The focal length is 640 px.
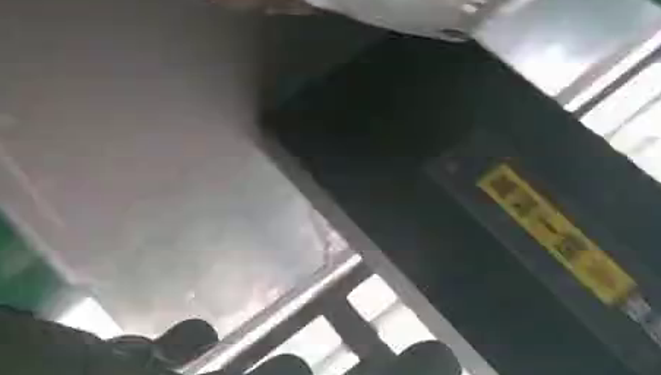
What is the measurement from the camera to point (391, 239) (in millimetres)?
357

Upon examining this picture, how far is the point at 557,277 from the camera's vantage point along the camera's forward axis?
13.44 inches

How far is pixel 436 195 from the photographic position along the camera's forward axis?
370 millimetres

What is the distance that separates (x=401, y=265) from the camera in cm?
34.9

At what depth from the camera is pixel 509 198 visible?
0.367 meters

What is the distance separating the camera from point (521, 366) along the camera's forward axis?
319 mm

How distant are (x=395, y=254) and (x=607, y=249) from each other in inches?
4.45

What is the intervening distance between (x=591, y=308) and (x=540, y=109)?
128 mm

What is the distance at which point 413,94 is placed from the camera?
16.03 inches

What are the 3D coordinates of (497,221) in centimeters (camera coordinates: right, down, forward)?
(9.3, 1.9, 35.9)

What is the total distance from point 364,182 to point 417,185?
3.1 cm

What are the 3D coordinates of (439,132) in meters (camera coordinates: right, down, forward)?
(0.065, -0.033, 0.391)

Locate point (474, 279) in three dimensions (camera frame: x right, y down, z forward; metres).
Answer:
(0.077, 0.049, 0.343)

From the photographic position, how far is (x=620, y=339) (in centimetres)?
32.4

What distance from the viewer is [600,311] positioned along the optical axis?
1.088ft

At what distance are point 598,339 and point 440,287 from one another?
8.1 cm
